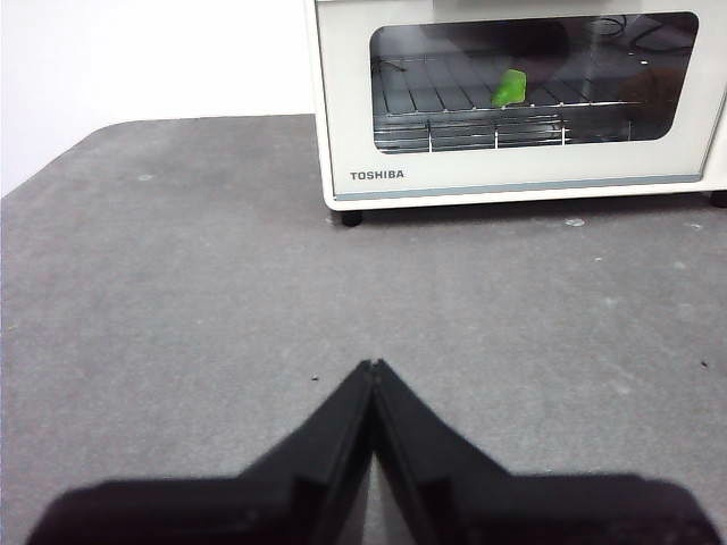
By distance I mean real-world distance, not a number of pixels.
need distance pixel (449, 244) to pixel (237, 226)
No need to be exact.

186 millimeters

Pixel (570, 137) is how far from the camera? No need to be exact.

391 millimeters

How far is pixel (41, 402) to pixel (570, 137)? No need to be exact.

391 millimeters

